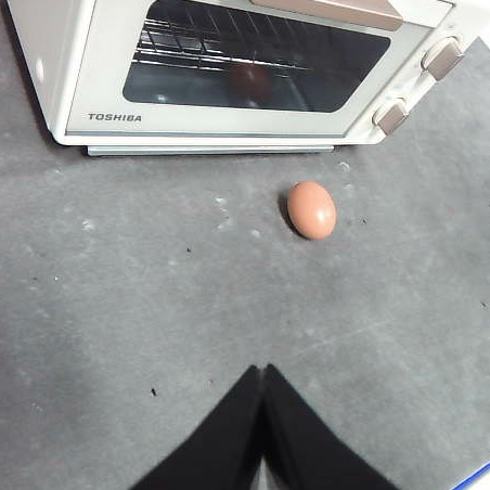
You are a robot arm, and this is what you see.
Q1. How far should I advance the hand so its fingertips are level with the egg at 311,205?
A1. Approx. 35.3 cm

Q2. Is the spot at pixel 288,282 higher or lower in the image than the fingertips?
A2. Higher

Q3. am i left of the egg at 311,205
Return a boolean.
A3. True

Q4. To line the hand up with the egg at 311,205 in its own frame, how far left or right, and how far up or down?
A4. Right: 4.5 cm / down: 4.5 cm

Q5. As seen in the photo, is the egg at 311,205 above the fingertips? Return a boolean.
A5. True

